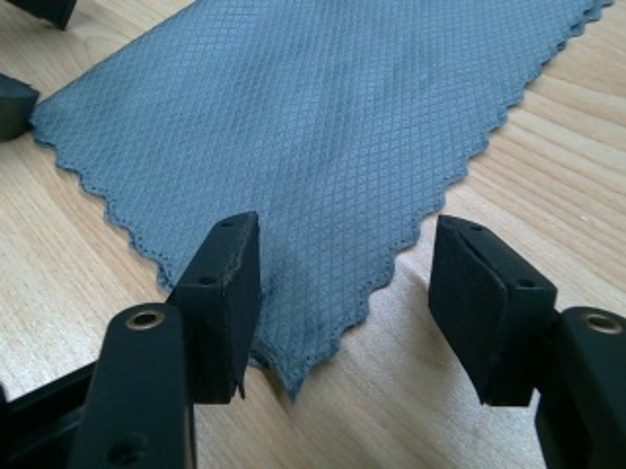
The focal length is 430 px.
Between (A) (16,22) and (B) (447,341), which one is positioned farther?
(A) (16,22)

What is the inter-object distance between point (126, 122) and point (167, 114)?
0.013 m

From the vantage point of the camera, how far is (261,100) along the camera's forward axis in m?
0.143

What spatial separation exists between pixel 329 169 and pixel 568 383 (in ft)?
0.284

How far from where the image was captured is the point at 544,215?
0.122 m

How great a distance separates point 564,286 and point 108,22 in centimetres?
18.5

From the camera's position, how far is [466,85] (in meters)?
0.147

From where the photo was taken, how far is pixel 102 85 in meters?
0.147

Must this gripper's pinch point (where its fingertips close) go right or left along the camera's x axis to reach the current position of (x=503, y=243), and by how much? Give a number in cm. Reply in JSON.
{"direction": "right", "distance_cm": 2.8}

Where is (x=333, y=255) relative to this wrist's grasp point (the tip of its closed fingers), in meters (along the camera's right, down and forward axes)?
(-0.003, -0.001, 0.003)

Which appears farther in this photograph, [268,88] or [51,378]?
[268,88]

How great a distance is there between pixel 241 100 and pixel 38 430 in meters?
0.113

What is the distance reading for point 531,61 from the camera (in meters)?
0.153

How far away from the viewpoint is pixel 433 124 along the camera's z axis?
139mm

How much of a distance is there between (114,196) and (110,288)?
0.097ft

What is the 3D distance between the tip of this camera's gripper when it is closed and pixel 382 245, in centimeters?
1.2

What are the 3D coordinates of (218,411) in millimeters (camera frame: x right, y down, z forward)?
(-21, 40, 96)

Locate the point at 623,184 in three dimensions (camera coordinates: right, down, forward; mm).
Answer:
(94, -15, 127)

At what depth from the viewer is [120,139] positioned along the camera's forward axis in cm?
13.5

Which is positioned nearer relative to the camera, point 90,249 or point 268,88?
point 90,249

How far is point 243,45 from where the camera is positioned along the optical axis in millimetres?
155

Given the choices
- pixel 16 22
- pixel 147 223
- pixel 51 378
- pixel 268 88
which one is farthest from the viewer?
pixel 16 22

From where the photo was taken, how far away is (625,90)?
0.486 feet

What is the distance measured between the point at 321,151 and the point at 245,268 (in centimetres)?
6.5

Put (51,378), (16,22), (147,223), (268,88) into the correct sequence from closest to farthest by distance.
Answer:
(51,378), (147,223), (268,88), (16,22)

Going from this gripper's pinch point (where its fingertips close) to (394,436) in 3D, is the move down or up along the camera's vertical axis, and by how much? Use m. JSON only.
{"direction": "down", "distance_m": 0.038}

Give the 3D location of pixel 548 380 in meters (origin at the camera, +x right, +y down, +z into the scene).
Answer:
(0.038, 0.023, 0.068)
